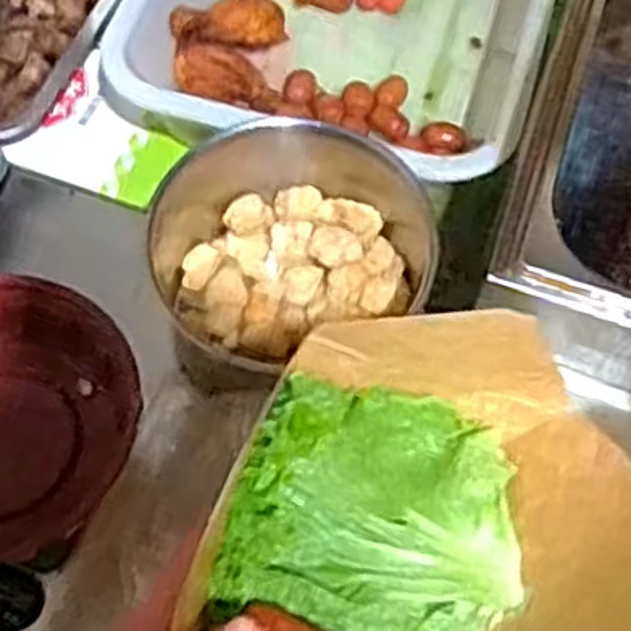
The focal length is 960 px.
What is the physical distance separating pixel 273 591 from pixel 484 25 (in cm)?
54.0

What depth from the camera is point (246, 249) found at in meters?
0.683

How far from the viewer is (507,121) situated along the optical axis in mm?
653

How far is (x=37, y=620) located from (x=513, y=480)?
283 mm

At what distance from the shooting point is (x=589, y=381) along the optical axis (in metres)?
0.573

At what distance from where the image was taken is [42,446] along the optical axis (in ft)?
1.911

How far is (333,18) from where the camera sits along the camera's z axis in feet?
2.644

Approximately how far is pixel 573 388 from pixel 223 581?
0.248 m

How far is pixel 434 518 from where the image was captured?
0.498 m

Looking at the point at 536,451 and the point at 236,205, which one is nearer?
the point at 536,451

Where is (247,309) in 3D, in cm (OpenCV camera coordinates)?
(-4.6, -0.5, 65.3)

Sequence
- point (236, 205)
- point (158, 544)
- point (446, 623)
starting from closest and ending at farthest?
point (446, 623) < point (158, 544) < point (236, 205)

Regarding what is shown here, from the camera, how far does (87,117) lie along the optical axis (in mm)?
749

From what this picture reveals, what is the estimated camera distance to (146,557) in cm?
58.8

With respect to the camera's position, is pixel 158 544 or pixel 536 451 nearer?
pixel 536 451

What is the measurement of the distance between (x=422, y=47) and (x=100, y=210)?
30.3 cm

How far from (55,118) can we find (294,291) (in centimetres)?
24.9

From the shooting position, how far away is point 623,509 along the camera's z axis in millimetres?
431

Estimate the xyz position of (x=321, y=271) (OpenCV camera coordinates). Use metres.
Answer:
(0.004, -0.030, 0.659)

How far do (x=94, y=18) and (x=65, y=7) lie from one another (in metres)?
0.044

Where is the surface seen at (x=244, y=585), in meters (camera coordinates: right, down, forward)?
(-0.034, 0.127, 0.455)

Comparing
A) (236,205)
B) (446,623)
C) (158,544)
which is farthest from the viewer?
(236,205)
